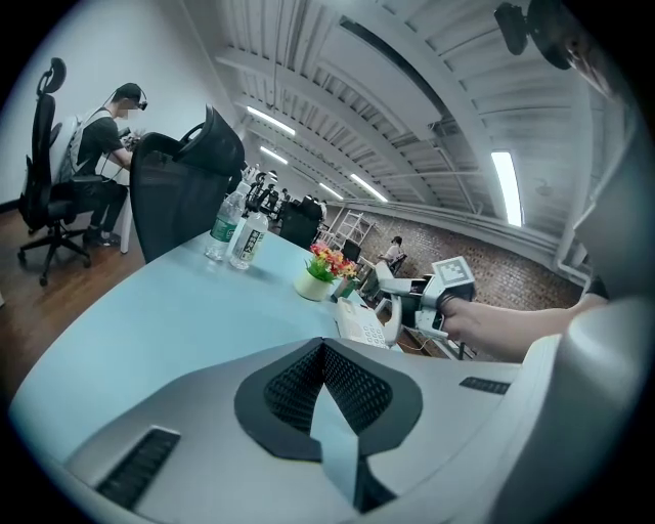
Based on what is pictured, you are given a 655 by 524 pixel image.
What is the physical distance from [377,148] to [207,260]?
3131 millimetres

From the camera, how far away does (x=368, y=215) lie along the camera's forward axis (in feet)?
17.931

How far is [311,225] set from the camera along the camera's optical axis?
1649mm

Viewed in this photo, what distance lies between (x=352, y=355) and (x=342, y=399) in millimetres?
32

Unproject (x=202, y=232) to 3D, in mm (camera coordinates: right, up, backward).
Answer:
(-432, 97, -449)

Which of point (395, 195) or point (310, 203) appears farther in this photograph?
point (395, 195)

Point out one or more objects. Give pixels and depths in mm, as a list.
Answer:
- handset (393, 325): 290 mm

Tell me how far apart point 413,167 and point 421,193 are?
608 mm

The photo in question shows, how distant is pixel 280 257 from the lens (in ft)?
2.339

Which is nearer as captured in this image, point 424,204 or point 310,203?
point 310,203

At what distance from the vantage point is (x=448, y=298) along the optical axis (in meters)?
0.234

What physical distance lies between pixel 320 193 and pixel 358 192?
4.570 feet

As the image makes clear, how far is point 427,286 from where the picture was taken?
0.858 ft

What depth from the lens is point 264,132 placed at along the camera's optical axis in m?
3.776

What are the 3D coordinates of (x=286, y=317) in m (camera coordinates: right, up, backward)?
(-0.101, -0.143, -0.367)

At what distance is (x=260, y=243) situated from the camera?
42.6 cm

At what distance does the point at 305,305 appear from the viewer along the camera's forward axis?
0.467 metres

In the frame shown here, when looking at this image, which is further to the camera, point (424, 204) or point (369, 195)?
point (369, 195)
